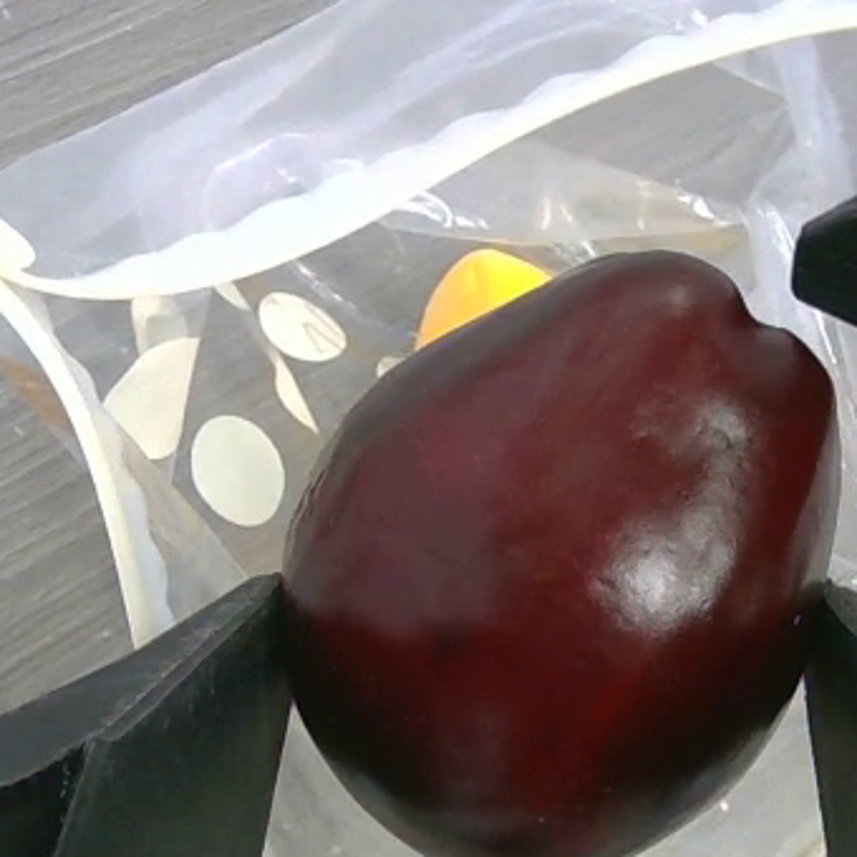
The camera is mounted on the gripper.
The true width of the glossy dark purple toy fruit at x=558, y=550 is 3.2 inches.
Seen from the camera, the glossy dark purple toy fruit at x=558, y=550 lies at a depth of 4.4 inches.
